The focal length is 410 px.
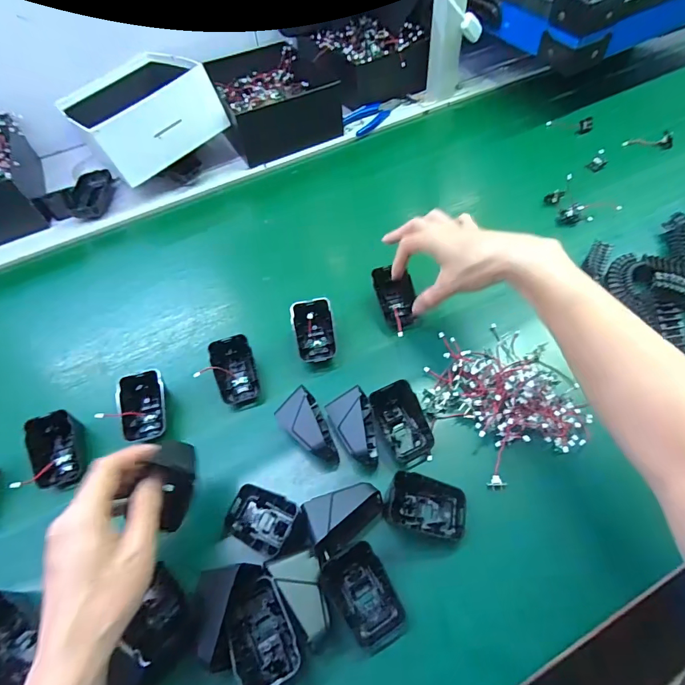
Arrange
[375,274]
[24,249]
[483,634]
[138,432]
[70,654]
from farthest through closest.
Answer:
[24,249] → [375,274] → [138,432] → [483,634] → [70,654]

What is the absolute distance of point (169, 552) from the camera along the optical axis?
352 mm

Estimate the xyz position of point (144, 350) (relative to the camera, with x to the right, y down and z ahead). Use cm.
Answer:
(-23.7, 0.9, 49.3)

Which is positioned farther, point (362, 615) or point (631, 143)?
point (631, 143)

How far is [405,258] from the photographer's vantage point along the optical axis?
17.15 inches

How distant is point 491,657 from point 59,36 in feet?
4.52

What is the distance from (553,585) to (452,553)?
80mm

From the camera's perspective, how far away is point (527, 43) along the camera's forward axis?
2.334 ft

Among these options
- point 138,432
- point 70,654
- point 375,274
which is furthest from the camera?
point 375,274

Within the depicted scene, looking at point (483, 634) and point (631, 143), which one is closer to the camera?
point (483, 634)

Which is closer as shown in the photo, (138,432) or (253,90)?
(138,432)

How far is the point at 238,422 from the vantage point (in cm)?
43.9

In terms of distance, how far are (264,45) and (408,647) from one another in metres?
1.00

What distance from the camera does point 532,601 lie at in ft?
1.07

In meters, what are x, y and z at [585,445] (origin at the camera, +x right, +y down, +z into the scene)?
(0.221, 0.094, 0.374)

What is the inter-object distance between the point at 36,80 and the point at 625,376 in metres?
1.27

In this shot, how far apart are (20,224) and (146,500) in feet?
1.83

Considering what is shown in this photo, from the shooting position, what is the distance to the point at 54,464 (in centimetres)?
40.5

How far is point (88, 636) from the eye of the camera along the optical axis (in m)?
0.24

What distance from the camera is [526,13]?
0.68 meters

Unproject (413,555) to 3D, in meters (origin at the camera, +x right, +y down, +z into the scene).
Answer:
(0.060, 0.180, 0.348)

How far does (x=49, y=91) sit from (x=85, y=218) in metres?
0.57

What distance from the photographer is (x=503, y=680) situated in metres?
0.30
